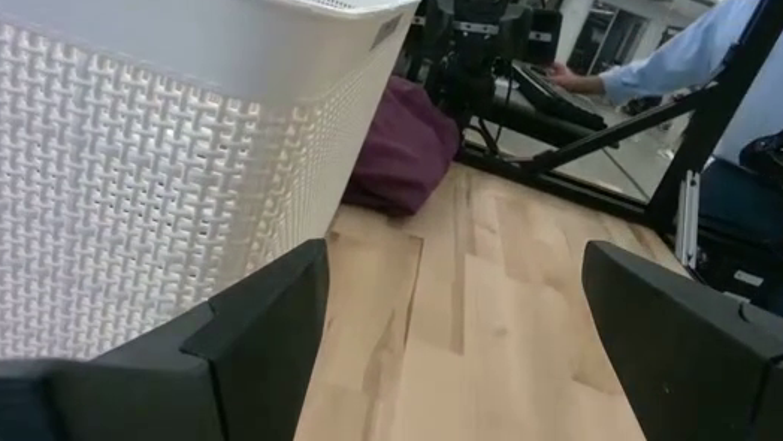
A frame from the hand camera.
the maroon cloth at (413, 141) distance (gripper tips) (centimetres)	44
